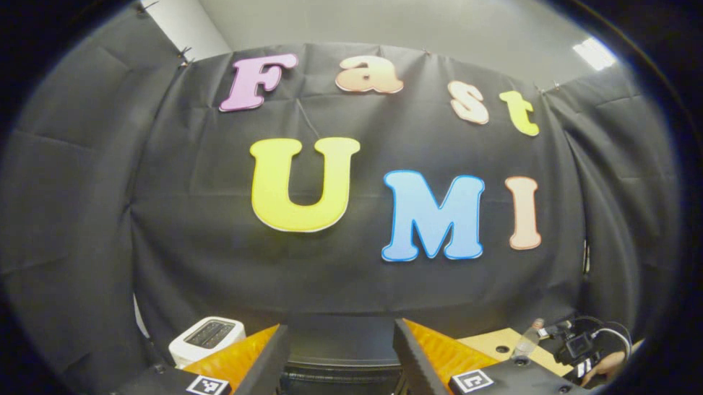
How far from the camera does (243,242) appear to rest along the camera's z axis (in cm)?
66.6

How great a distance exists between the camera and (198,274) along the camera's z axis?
2.056ft

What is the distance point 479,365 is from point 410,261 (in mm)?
661

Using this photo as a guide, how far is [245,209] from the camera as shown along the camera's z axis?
0.68 meters

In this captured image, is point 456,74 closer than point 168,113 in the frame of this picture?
No

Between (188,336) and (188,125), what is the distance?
0.84 m

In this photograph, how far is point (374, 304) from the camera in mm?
665

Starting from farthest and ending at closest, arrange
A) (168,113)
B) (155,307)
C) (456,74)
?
(456,74) > (168,113) > (155,307)

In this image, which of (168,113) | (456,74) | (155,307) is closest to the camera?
(155,307)

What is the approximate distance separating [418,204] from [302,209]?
0.37m

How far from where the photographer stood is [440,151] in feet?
2.47

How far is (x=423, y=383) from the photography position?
0.07 meters

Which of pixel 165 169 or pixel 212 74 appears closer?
pixel 165 169

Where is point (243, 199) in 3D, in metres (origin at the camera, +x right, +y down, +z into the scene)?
(-0.348, 0.001, 0.689)

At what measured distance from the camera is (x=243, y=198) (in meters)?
0.69

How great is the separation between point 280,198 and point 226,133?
0.36 m

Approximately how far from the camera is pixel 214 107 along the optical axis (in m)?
0.75

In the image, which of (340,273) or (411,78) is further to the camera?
(411,78)

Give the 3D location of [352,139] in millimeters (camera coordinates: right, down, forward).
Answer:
(7, -217, 741)

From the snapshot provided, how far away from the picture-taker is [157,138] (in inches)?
26.16

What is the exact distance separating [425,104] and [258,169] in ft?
2.13

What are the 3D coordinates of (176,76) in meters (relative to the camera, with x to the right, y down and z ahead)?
(-0.825, -0.723, 0.739)

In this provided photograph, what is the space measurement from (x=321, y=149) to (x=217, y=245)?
0.50m
